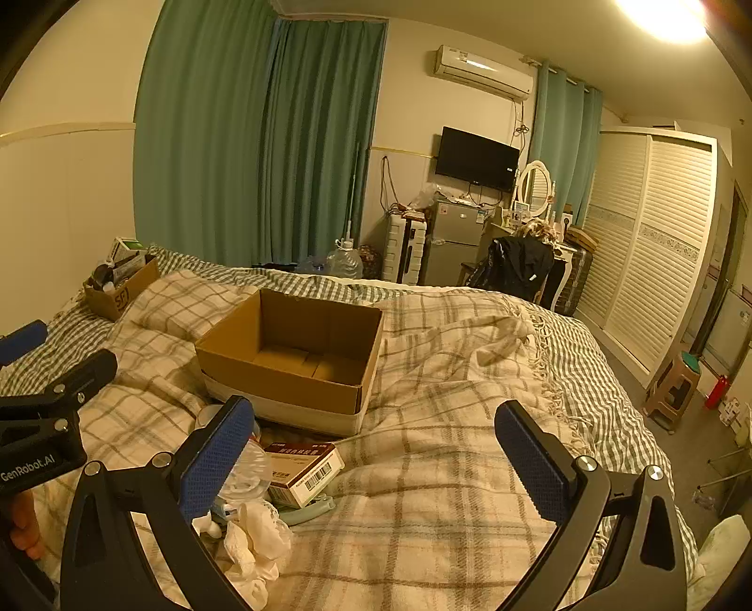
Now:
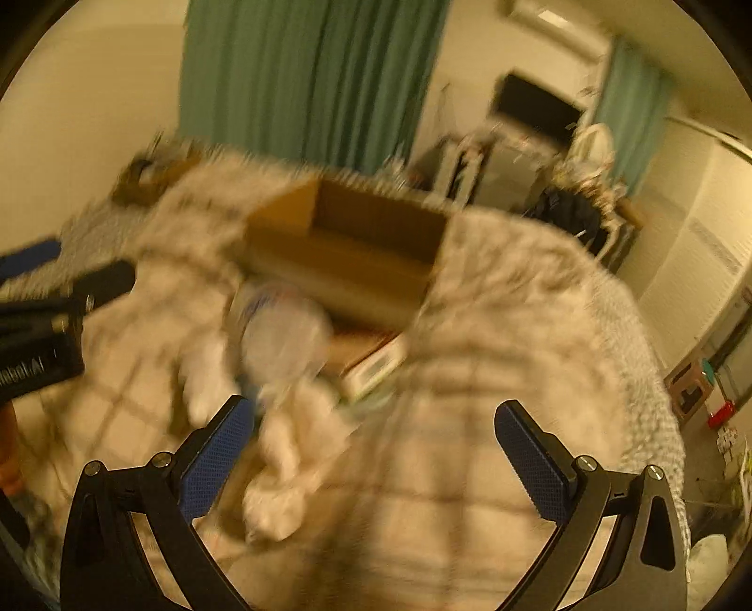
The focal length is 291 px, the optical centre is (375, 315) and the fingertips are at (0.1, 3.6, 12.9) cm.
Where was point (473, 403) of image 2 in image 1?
[402, 500]
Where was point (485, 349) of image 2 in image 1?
[419, 445]
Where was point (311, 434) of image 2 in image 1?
[261, 540]
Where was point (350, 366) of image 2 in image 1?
[295, 478]
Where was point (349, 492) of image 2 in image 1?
[300, 579]
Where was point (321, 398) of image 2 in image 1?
[264, 513]
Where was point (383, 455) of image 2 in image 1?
[326, 550]
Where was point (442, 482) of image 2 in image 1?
[374, 568]
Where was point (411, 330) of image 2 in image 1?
[353, 434]
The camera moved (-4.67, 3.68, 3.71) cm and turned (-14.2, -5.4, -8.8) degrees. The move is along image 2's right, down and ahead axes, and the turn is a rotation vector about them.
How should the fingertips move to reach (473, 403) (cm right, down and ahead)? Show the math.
Same point in image 1: (402, 500)
Lens distortion: too large to triangulate
Depth by eye ~ 19.2 cm
Right of the camera ~ 7.0 cm
Down from the camera ~ 6.3 cm
Offset = (right, down, depth) - fingertips = (7.0, 6.3, 19.2) - (0.1, 3.6, 12.9) = (6.9, 2.7, 6.3) cm
Between the fingers? no
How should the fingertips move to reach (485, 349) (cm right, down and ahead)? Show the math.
Same point in image 1: (419, 445)
Lens distortion: too large to triangulate
Depth by eye ~ 24.3 cm
Right of the camera ~ 9.8 cm
Down from the camera ~ 3.0 cm
Offset = (right, down, depth) - fingertips = (9.8, 3.0, 24.3) - (0.1, 3.6, 12.9) = (9.7, -0.6, 11.4) cm
Between the fingers? no
